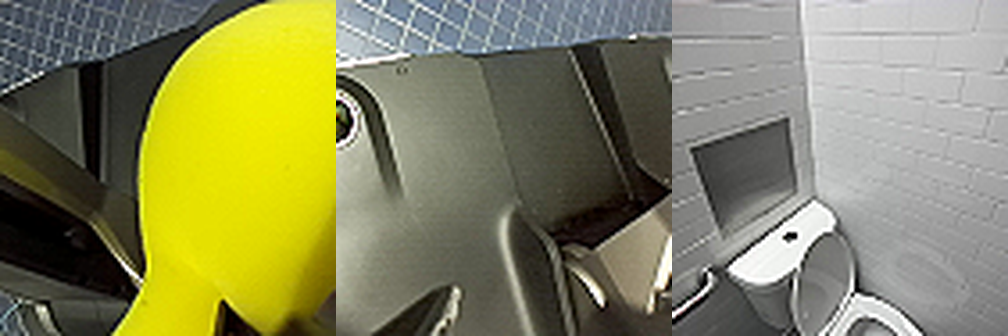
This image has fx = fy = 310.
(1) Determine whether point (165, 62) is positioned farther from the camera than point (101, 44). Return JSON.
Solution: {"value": false}
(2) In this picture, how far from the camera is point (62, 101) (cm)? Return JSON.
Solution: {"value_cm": 48.8}
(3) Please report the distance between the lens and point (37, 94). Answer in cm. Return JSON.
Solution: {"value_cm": 51.5}
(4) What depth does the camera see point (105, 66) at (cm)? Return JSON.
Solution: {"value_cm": 50.6}
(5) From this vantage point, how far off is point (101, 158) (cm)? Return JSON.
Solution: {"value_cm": 47.8}
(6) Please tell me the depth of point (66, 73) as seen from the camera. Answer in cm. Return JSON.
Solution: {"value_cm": 48.8}
